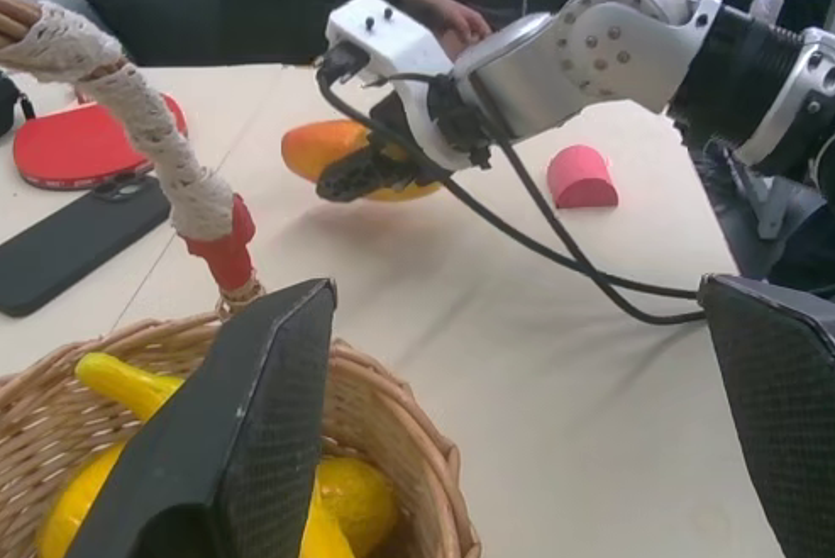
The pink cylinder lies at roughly 488mm from the camera.
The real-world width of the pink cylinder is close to 46mm.
